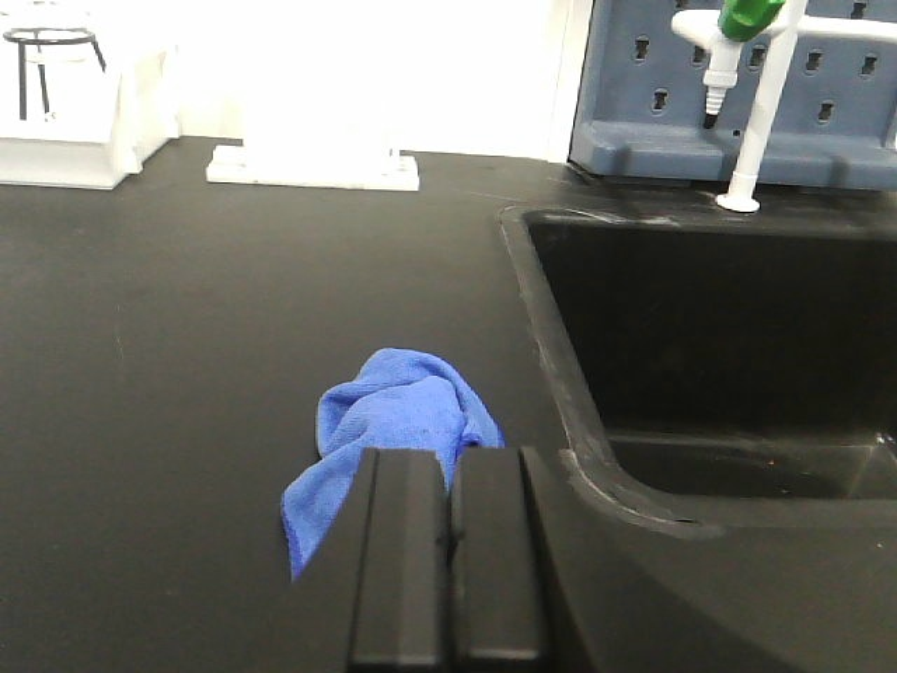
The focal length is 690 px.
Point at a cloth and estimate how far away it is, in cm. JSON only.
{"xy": [394, 428], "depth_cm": 28.6}
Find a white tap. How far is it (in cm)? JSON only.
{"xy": [760, 114], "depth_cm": 70.4}
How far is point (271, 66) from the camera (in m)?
0.811
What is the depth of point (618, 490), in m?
0.354
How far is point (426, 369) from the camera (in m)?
0.353
